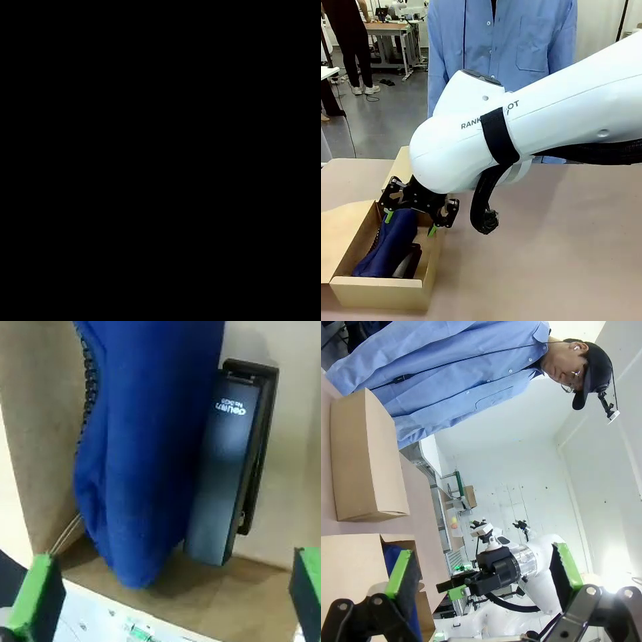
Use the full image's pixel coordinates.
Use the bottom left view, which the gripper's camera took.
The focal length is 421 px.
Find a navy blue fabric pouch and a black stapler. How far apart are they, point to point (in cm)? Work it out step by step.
Navy blue fabric pouch: pixel (144, 374), depth ≈ 17.7 cm
Black stapler: pixel (231, 462), depth ≈ 20.8 cm
Gap across the image ≈ 5.7 cm
Depth gap = 20.8 − 17.7 = 3.1 cm
Total distance = √(gap across the image² + depth gap²) = √(5.7² + 3.1²) = 6.5 cm
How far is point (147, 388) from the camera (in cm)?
18.1
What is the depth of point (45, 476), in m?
0.27
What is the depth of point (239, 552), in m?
0.30
